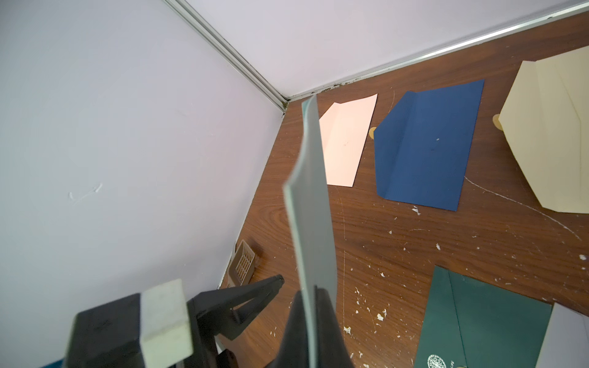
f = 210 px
Query: which of point (x=218, y=56) and point (x=408, y=354) does the camera see from farther away
Result: point (x=218, y=56)
Query: which of point (x=152, y=197) and point (x=408, y=278) does the camera see from farther away
Result: point (x=152, y=197)
Query: which of point (x=103, y=106) and point (x=191, y=247) does the camera see from farther away
Result: point (x=191, y=247)
Query: Find the depth of point (x=372, y=293). (in cm) Digits only.
Result: 34.8
Query: Please compute the straight-line distance between point (x=191, y=247) and point (x=152, y=197). (in cm) Digits only.
Result: 17.6
